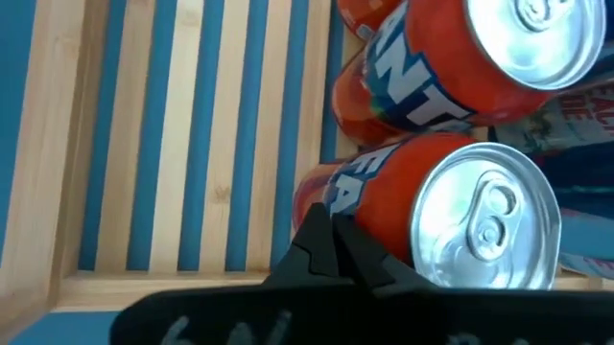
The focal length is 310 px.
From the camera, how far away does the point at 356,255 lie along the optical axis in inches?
2.96

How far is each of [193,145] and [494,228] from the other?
0.481ft

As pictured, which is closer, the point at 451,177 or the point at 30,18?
the point at 451,177

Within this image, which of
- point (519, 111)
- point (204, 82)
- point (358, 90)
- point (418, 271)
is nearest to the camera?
point (418, 271)

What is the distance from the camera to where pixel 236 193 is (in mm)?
175

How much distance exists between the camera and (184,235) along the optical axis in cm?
16.6

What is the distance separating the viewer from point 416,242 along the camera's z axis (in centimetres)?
8.3

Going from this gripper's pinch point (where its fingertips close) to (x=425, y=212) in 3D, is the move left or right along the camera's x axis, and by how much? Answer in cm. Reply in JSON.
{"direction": "right", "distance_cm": 2.1}

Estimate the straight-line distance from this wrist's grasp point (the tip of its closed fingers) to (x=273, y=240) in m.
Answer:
0.077

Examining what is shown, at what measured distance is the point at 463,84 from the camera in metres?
0.098

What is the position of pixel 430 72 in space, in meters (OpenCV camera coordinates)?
(0.040, -0.034, 0.103)

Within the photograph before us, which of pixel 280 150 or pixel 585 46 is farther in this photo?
pixel 280 150

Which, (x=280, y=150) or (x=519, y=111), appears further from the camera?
(x=280, y=150)

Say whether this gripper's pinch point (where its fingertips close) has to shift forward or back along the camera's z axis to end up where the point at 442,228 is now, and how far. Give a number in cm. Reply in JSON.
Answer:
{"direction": "back", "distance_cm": 2.4}

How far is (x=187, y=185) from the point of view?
0.552 ft

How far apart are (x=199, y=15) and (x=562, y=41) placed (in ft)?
0.562

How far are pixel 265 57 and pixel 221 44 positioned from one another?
0.085ft

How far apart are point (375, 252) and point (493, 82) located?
6.5cm

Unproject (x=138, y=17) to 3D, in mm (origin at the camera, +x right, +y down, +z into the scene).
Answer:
(-94, -85, 168)

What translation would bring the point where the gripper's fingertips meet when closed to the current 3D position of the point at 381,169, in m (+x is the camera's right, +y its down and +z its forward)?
(0.013, -0.020, -0.007)

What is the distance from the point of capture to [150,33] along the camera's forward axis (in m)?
0.169

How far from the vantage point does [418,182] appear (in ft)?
0.287

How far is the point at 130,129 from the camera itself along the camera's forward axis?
0.163m

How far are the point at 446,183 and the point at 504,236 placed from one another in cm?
2.4

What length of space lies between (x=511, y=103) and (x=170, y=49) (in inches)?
6.55

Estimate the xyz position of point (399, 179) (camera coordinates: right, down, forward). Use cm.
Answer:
(2.6, 0.2, 9.2)

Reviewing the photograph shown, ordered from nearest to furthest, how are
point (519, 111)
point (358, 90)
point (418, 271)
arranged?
point (418, 271) → point (519, 111) → point (358, 90)
